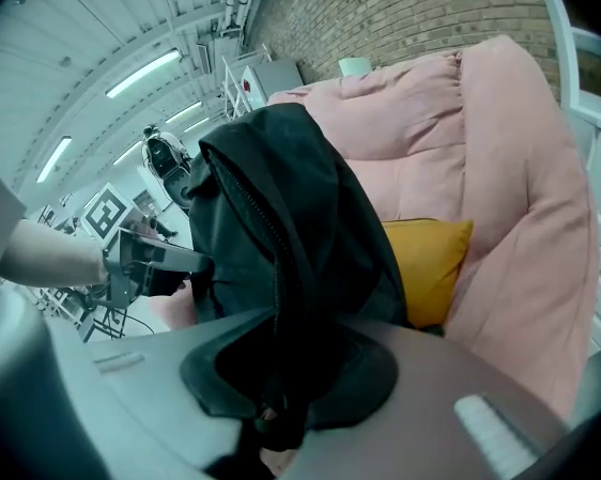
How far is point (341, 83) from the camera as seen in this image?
26.4cm

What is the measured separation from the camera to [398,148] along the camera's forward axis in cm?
26.4

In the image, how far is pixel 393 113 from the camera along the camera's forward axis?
23.0cm

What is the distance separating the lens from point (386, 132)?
0.842 feet

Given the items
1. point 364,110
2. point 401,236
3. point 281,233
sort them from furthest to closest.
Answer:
point 364,110, point 401,236, point 281,233

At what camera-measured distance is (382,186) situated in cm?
30.2

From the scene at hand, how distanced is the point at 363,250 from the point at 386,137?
28.2cm

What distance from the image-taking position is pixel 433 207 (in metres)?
0.229

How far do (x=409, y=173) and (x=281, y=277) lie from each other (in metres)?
0.314

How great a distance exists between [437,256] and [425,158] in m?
0.183

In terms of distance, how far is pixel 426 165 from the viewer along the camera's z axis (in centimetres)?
23.4

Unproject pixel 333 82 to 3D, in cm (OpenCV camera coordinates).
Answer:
(8.1, -36.1, 27.7)

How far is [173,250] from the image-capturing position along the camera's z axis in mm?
180

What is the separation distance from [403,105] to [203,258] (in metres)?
0.418

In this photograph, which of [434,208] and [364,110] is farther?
[364,110]

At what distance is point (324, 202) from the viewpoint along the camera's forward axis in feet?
0.339

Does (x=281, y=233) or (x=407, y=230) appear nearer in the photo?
(x=281, y=233)

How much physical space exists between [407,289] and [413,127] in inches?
10.85

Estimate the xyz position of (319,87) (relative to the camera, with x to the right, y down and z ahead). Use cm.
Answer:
(5.2, -37.6, 30.4)

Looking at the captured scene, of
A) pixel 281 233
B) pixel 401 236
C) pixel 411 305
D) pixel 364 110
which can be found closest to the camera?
pixel 281 233

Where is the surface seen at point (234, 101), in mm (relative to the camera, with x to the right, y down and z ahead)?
(-1143, -2455, 2151)

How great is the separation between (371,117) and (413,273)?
0.956ft

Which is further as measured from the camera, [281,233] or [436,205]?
[436,205]
